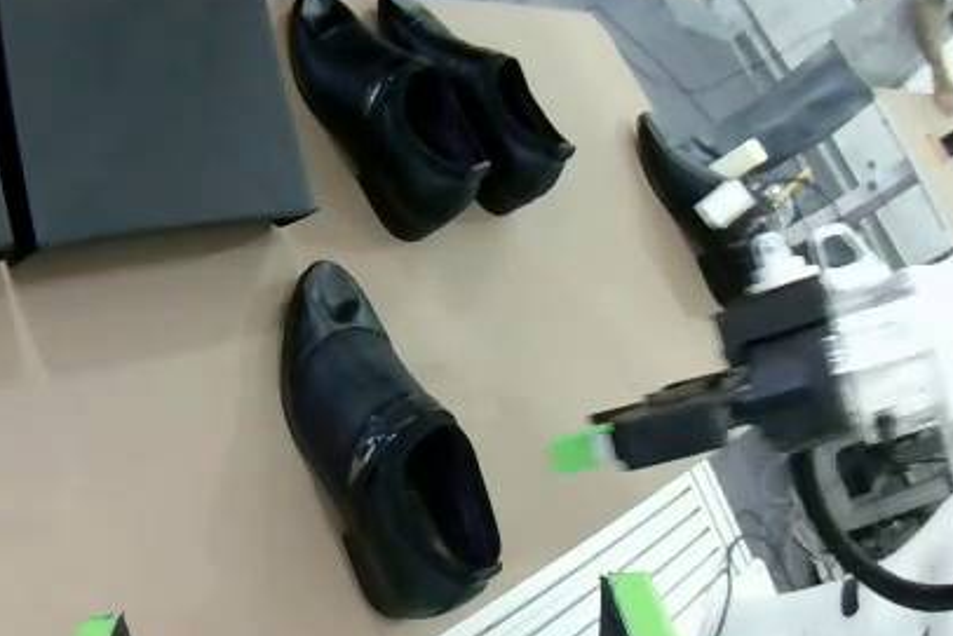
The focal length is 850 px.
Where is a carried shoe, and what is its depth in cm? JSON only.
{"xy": [386, 102], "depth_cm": 67.9}
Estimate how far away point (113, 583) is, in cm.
50.4
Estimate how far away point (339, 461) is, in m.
0.57
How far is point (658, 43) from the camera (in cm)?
325.3
